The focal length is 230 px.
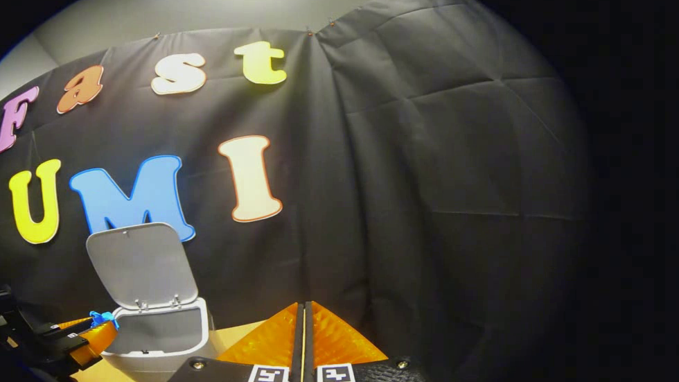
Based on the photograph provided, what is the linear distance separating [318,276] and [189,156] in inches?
25.33

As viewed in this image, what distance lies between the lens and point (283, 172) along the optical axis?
0.74m

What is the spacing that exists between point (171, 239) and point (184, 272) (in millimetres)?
77

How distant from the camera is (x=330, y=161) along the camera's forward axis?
0.81 metres

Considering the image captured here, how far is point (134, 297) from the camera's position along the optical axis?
231 mm

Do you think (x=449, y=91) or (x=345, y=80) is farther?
(x=345, y=80)

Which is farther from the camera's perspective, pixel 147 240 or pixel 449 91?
pixel 449 91

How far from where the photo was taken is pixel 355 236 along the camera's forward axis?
81.4 centimetres

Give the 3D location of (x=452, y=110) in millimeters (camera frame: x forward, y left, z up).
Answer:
(572, -350, 280)

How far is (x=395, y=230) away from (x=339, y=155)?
1.202 ft

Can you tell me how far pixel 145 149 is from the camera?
1.478 ft

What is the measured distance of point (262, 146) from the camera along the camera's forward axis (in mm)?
683

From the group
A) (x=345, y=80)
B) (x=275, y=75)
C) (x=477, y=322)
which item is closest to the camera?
(x=477, y=322)

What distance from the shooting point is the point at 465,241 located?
1.880 ft

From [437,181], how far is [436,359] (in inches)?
30.60

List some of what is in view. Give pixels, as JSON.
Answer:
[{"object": "blue paper", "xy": [102, 318]}]

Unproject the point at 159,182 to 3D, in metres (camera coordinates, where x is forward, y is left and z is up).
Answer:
(0.472, 0.495, 0.041)

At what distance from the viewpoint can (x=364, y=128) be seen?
2.636 ft
